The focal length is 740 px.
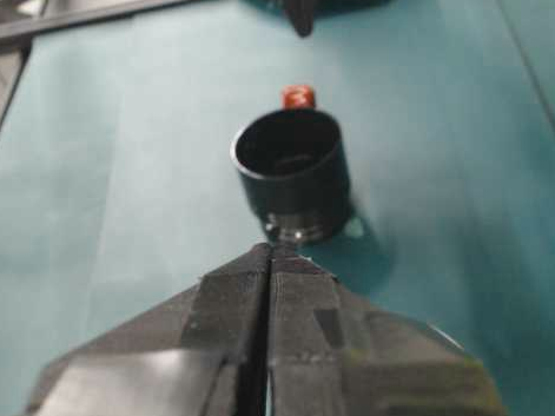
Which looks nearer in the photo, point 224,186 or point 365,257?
point 365,257

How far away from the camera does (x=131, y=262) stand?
1.709 ft

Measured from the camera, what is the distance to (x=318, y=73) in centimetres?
64.6

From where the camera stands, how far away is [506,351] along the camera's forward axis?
398mm

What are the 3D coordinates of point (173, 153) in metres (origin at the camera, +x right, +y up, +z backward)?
(-0.083, 0.043, -0.606)

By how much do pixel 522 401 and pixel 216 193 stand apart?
275 mm

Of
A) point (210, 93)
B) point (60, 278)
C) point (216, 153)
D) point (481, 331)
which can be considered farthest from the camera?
point (210, 93)

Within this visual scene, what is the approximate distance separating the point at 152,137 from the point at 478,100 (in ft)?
0.877

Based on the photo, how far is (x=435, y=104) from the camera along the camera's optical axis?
22.75 inches

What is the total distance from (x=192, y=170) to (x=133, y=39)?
243 mm

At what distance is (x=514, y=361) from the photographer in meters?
0.393

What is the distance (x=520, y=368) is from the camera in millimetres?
389

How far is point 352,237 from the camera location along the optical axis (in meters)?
0.491

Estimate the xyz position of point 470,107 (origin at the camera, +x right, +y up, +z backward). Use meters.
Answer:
(0.147, 0.077, -0.565)

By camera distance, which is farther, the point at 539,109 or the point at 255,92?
the point at 255,92

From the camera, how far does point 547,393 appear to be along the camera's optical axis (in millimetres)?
374

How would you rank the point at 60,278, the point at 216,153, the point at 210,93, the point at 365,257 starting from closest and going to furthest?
the point at 365,257, the point at 60,278, the point at 216,153, the point at 210,93

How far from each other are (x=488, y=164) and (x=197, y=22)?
0.371 m

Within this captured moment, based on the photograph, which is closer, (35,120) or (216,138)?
(216,138)

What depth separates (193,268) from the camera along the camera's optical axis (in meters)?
0.502

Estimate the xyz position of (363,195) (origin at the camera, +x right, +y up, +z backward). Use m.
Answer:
(0.060, 0.009, -0.519)

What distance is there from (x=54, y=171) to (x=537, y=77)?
39.8cm

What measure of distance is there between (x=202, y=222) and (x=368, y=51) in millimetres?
232
